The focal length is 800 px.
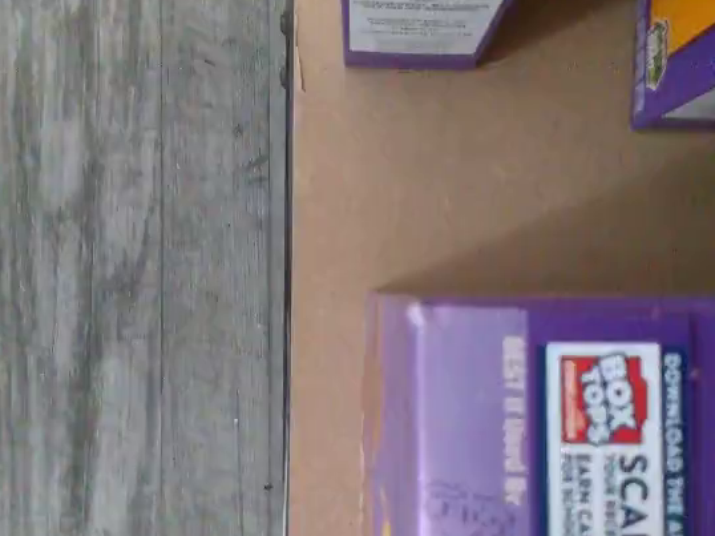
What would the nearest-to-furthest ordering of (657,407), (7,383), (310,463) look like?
1. (657,407)
2. (310,463)
3. (7,383)

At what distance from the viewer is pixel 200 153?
35.8 cm

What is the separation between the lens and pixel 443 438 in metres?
0.088

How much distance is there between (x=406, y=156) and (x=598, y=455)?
0.697 feet

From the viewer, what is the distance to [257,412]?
356 millimetres

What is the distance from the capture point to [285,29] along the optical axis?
35.9 centimetres

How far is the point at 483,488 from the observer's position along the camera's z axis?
0.287ft

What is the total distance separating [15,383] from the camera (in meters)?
0.355

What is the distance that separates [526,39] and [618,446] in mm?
230

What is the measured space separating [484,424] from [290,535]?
218 mm

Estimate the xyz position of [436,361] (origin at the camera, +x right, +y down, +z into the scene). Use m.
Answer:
(0.009, 0.010, 0.089)

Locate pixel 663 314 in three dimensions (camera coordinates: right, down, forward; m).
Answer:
(0.034, 0.005, 0.088)

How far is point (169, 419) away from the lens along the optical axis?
0.356 m

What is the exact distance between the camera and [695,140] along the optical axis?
0.949 ft

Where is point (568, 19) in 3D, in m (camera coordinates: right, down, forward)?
(0.076, -0.089, 0.290)

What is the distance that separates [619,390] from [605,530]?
15 millimetres

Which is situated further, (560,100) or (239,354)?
(239,354)

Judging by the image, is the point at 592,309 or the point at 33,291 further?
the point at 33,291

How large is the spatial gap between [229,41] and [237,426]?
17.0cm

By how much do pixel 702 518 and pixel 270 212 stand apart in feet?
0.943

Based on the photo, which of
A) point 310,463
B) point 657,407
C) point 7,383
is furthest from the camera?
point 7,383

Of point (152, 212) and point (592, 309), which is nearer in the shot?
point (592, 309)

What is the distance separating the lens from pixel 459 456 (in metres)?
0.088
